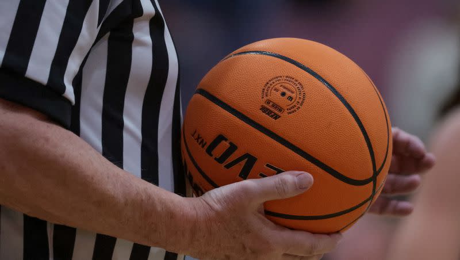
i need the depth for the basketball at (291,131)
A) 1876 millimeters B) 797 millimeters C) 1223 millimeters
B
Check whether the width of the basketball at (291,131) is under 100 millimeters.
A) No B) Yes
A
